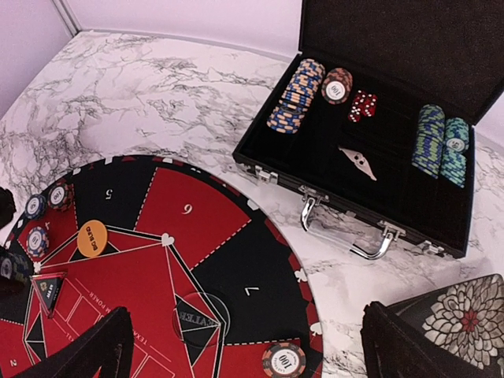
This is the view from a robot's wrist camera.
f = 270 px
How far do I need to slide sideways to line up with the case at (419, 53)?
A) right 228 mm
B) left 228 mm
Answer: A) right 228 mm
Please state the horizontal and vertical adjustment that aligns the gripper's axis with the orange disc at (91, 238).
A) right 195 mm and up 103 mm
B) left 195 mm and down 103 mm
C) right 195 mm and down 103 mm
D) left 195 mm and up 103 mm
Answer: B) left 195 mm and down 103 mm
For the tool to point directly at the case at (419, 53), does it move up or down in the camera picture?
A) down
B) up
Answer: B) up
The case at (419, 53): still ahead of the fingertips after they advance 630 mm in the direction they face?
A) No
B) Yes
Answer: A) No
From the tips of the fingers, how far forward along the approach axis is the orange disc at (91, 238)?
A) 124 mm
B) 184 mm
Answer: B) 184 mm
